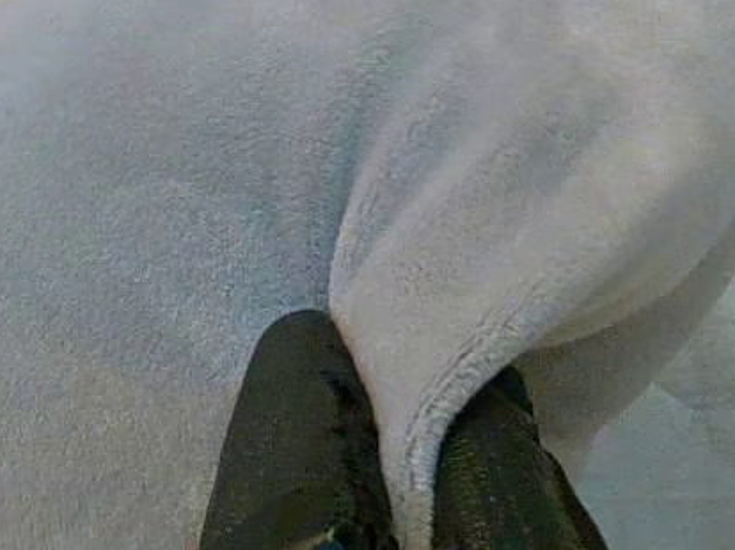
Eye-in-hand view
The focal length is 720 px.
Query: What's farther from the viewpoint: the surface at (382, 353) or the fabric at (286, 172)?
Result: fabric at (286, 172)
Query: Say the depth of the surface at (590, 142). Report lengths in inches. Just the number.
Result: 3.7
Query: Tell me the distance between the camera and the surface at (45, 82). Report lengths in inches. Just the number.
Result: 4.6
